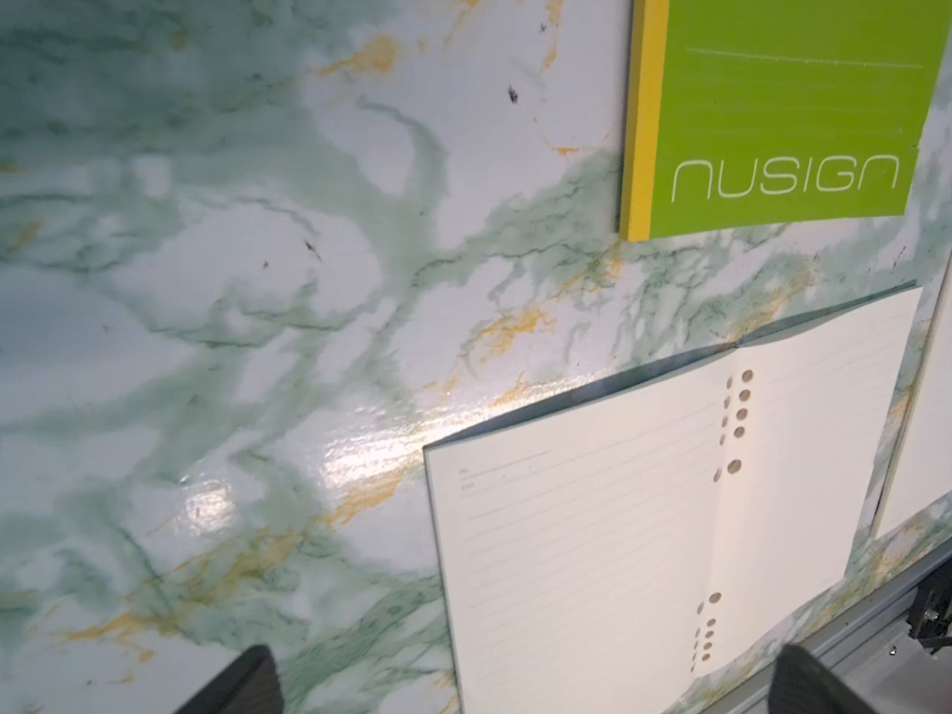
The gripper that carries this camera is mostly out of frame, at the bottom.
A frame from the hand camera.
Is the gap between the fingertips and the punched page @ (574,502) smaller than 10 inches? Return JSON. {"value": true}
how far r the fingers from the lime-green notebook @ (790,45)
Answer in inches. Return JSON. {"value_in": 8.4}
